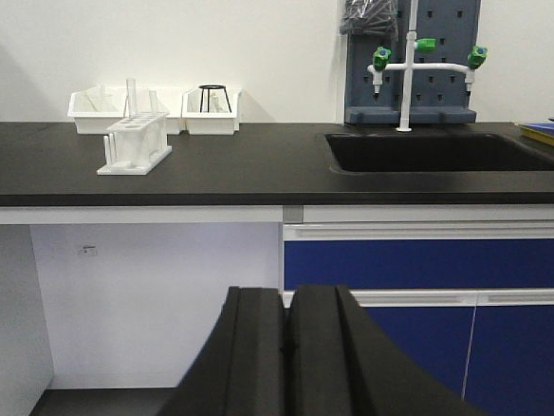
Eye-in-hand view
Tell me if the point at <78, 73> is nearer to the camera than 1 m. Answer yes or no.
No
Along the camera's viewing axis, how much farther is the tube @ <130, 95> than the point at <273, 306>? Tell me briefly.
Depth-wise, the tube @ <130, 95> exceeds the point at <273, 306> by 0.93 m.
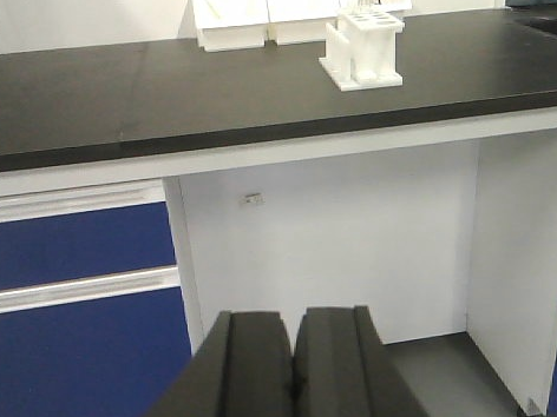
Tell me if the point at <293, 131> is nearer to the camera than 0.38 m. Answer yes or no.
No
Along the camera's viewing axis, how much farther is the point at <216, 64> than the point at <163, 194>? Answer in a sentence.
Depth-wise, the point at <216, 64> exceeds the point at <163, 194> by 0.31 m.
